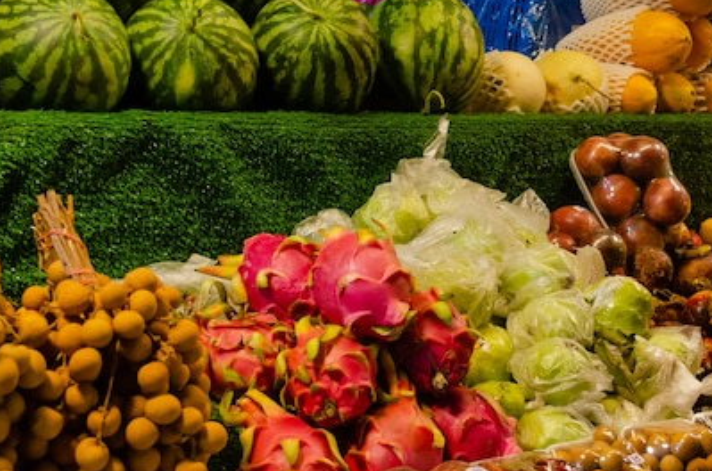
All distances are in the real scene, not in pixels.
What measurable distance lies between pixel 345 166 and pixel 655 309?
777 mm

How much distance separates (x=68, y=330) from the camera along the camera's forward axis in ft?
4.11

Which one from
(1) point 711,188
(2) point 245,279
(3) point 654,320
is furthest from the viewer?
(1) point 711,188

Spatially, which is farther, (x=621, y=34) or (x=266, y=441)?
(x=621, y=34)

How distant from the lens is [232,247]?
90.6 inches

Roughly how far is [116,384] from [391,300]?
47 centimetres

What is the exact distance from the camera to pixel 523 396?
78.7 inches

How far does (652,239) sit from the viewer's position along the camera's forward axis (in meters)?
2.66

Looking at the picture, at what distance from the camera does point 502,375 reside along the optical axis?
206 centimetres

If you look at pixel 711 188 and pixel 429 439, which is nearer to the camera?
pixel 429 439

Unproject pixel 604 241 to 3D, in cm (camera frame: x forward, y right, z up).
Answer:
(253, 58, -1)

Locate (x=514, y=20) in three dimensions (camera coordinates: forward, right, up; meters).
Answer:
(3.83, 0.56, 0.75)

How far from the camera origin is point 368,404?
1.59 metres

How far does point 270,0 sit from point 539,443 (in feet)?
4.07

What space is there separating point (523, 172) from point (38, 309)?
169 centimetres

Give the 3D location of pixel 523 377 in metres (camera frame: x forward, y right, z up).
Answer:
(2.01, 0.31, -0.26)

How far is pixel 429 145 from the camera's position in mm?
2513

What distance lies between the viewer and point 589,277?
2.38 m

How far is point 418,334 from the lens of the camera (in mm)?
1675

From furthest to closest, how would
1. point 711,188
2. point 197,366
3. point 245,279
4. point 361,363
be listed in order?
1. point 711,188
2. point 245,279
3. point 361,363
4. point 197,366

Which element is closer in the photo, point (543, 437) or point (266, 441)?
point (266, 441)

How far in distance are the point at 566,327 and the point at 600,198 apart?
78 centimetres

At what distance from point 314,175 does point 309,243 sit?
0.52m
